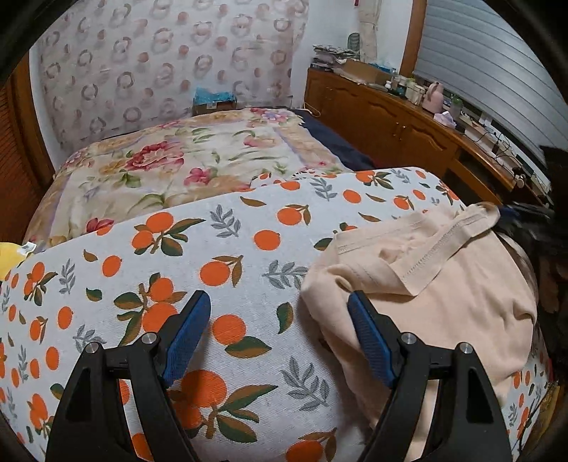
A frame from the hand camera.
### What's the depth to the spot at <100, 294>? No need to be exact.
12 cm.

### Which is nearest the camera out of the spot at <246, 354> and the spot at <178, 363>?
The spot at <178, 363>.

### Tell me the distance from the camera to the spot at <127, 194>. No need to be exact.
56 cm.

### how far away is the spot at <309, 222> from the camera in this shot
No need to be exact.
18 cm.

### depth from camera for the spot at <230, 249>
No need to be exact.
16 cm.

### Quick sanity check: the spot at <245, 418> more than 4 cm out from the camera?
Yes.

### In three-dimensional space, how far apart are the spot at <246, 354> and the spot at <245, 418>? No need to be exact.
4 cm.

